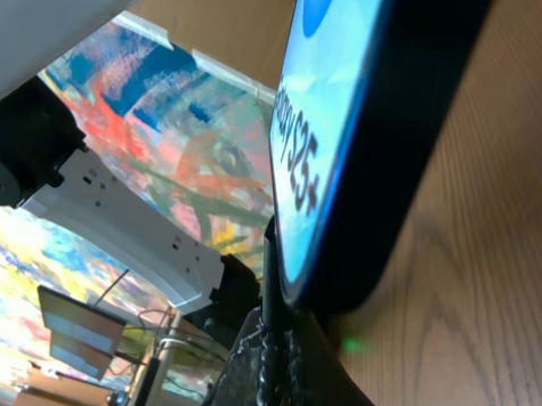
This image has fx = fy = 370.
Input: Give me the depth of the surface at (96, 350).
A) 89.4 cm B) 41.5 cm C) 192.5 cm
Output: C
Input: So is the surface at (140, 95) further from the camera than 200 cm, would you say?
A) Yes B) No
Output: B
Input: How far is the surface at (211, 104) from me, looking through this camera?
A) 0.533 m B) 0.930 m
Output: B
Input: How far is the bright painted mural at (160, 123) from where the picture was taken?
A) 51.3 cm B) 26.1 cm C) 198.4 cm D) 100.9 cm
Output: D
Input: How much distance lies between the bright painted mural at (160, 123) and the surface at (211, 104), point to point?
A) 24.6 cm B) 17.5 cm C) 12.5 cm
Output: B
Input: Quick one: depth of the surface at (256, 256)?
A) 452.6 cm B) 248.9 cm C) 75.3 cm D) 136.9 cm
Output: D
